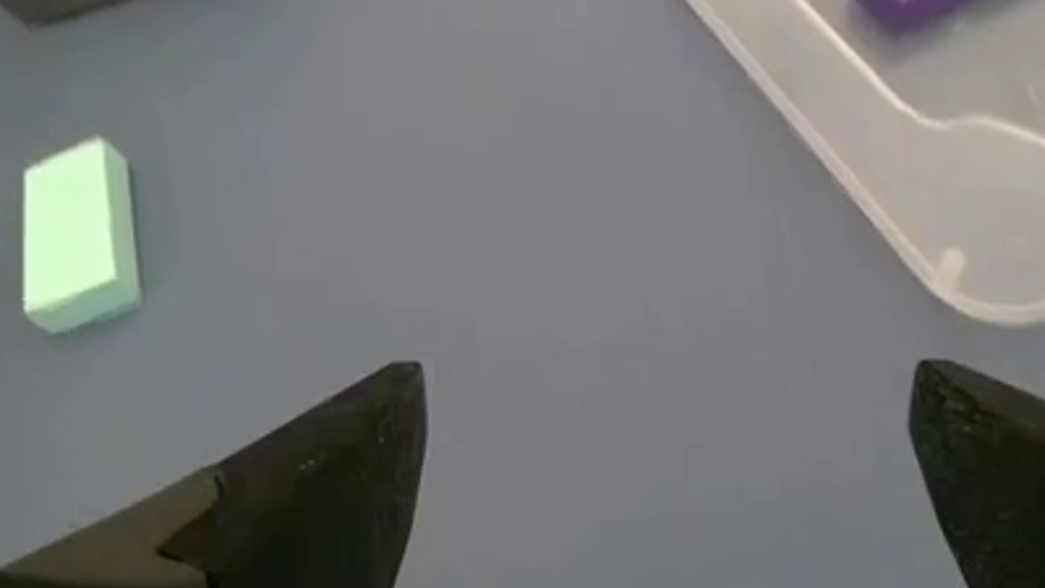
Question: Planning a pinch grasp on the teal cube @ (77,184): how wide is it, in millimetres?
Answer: Approx. 32 millimetres

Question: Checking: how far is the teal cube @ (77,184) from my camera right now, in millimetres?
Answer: Approx. 267 millimetres

